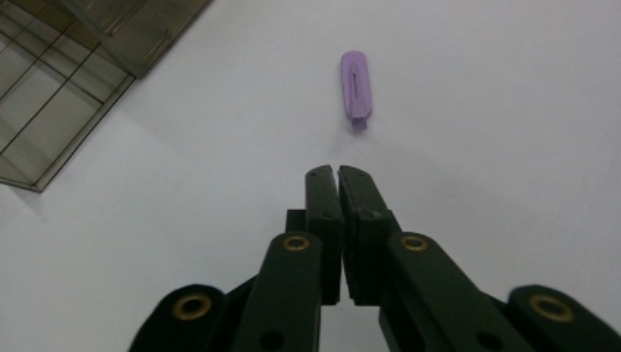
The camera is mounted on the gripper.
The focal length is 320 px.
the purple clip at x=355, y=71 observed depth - 18 cm
